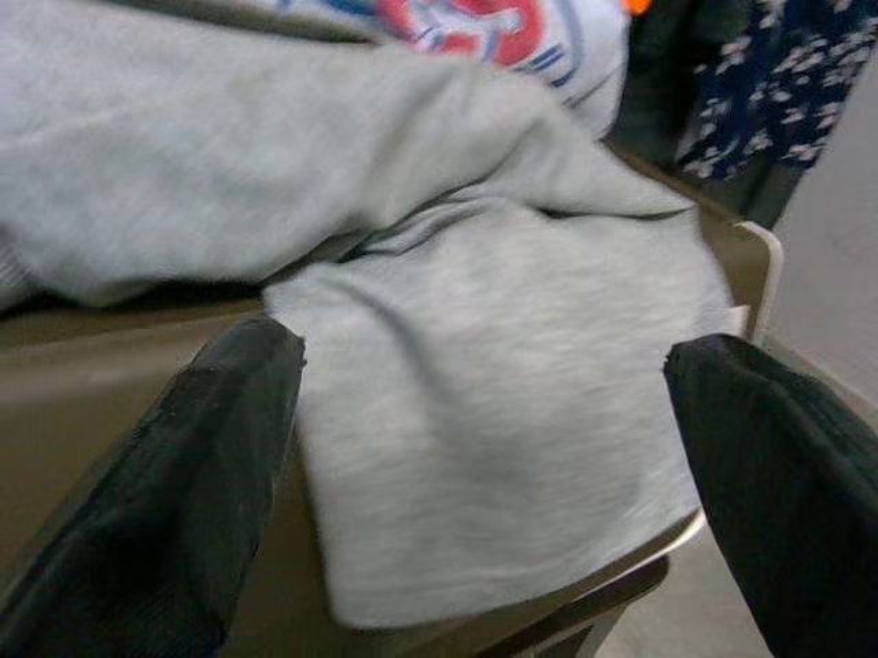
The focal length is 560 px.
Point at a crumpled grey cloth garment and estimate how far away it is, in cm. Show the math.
Location: (480, 413)
Edge pixels: (365, 627), (366, 44)
Apparent span = √((366 − 365)² + (627 − 44)²) = 583 px
Real span ≈ 20.4 cm
Distance = focal length × real span / apparent span = 560 × 20.4 / 583 = 19.6 cm
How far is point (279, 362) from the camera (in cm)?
9.1
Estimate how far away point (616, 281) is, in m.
0.203
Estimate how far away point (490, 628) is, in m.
0.272
